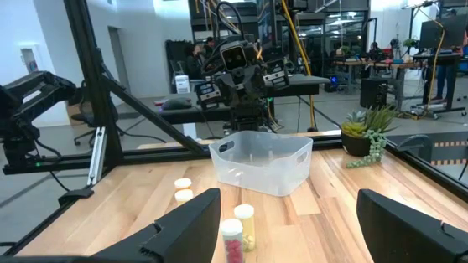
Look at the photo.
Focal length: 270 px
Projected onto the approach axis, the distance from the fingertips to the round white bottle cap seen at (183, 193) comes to 0.282 m.
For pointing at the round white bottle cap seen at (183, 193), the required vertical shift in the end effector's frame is down.
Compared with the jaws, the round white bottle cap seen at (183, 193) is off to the left.
